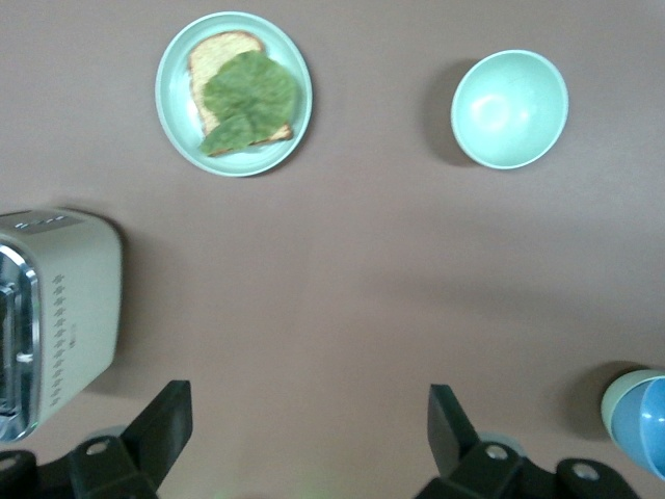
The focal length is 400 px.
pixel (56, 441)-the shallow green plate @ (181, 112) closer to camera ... The shallow green plate @ (181, 112).
